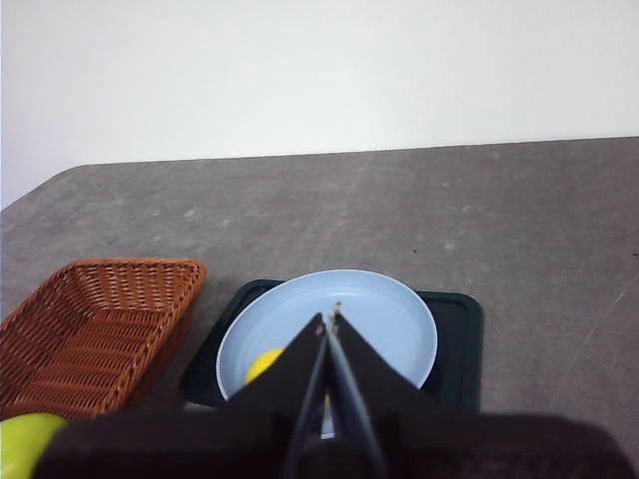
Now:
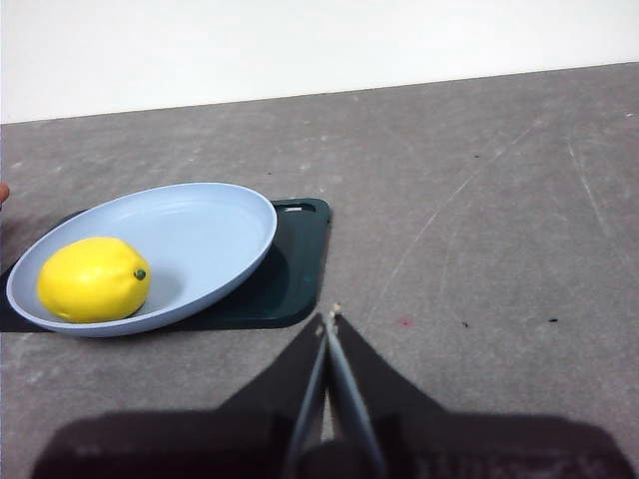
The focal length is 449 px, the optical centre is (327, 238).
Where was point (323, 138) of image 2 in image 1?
[466, 209]
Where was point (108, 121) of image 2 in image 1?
[259, 166]
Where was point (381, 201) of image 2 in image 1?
[533, 304]
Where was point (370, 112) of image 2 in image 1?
[514, 177]
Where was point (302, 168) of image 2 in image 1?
[447, 247]
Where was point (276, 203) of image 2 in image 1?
[426, 295]
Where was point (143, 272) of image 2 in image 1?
hidden
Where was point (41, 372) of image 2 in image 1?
hidden
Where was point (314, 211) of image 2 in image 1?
[465, 310]
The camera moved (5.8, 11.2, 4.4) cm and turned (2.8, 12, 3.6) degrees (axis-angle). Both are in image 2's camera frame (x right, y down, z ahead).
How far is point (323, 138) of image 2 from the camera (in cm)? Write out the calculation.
Same point in image 1: (466, 209)
Lens distortion: small
Without the rotation = (466, 209) rotated by (-2.8, -12, -3.6) degrees = (366, 226)
Disparity in y = 226 - 138 = 88 px
Pixels from centre = 226 - 238 = -12 px
Depth = (focal length * move down - pixels from centre * move ahead) / disparity = (449 * 11.2 - (-12) * 4.4) / 88 = (5028.8 - (-52.8)) / 88 = 5081.6 / 88 = 57.7 cm
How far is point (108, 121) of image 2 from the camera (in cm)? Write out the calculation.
Same point in image 1: (259, 166)
Lens distortion: small
Without the rotation = (259, 166) rotated by (-2.8, -12, -3.6) degrees = (155, 193)
Disparity in y = 193 - 121 = 72 px
Pixels from centre = 193 - 238 = -45 px
Depth = (focal length * move down - pixels from centre * move ahead) / disparity = (449 * 11.2 - (-45) * 4.4) / 72 = (5028.8 - (-198)) / 72 = 5226.8 / 72 = 72.6 cm
